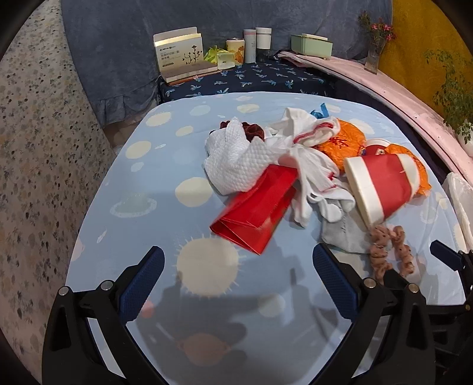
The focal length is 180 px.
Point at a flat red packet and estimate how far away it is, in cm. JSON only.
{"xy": [257, 210], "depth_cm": 14.5}
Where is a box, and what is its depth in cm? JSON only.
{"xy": [183, 53], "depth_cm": 59.1}
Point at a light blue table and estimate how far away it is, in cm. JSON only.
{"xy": [124, 213], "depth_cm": 20.0}
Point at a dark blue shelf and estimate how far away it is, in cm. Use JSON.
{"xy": [251, 80], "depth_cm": 55.0}
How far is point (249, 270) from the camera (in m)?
0.155
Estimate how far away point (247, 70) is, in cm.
64.1
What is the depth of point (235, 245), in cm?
17.2
